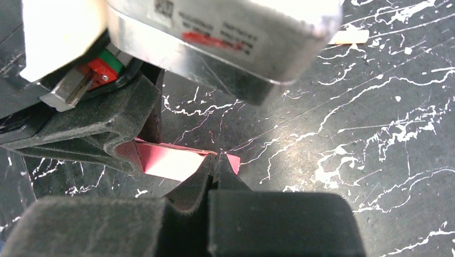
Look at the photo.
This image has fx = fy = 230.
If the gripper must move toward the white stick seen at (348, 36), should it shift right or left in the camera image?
right
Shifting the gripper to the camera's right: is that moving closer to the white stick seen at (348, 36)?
yes
